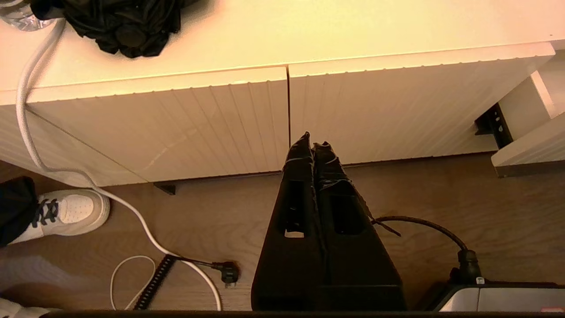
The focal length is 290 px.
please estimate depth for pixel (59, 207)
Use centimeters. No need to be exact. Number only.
69
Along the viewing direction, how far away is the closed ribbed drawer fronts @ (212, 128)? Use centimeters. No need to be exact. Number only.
42
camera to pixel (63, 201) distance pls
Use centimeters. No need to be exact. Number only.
69
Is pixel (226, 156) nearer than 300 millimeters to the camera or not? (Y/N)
N
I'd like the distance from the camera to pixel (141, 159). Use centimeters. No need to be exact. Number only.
50
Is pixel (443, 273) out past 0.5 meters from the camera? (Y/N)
Y
